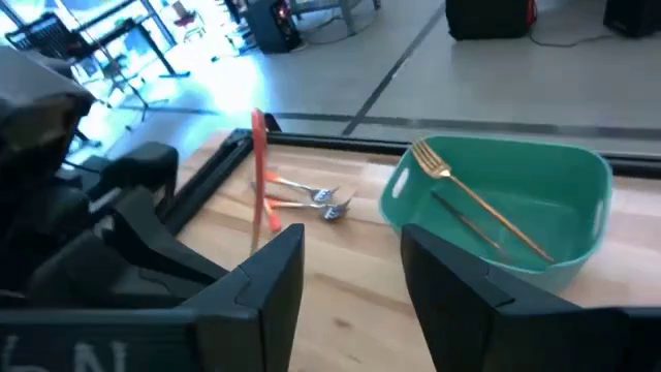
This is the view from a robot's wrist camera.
In the gripper's forward direction, the gap from the tips to the fork located at x=437, y=168 measures 12.1 inches.
Horizontally, the fork located at x=437, y=168 is offset from the gripper to the right.
